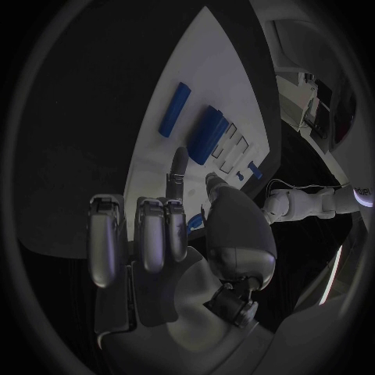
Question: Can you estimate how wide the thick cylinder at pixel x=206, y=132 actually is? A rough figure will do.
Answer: 3 cm

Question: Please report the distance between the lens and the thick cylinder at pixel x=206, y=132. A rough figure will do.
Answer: 12 cm

